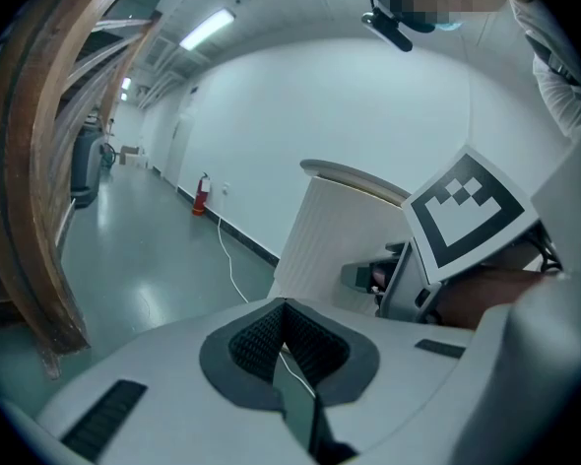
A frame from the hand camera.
(1) The red fire extinguisher is how far from the camera?
Solution: The depth is 138.5 cm.
